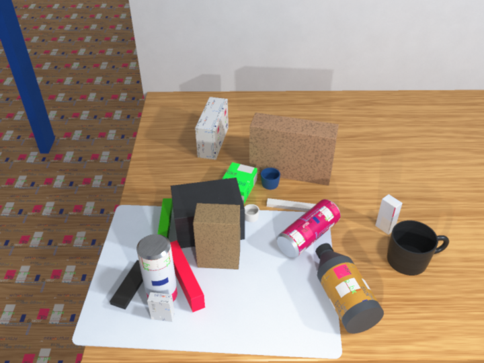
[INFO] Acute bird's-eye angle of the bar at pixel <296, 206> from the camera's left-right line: 10°
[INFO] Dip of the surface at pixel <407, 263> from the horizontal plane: 87°
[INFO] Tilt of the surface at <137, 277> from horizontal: 1°
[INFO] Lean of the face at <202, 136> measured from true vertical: 0°
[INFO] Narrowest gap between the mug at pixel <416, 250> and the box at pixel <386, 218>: 2.5 cm
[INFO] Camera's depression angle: 42°
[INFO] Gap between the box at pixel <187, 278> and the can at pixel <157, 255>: 0.8 cm
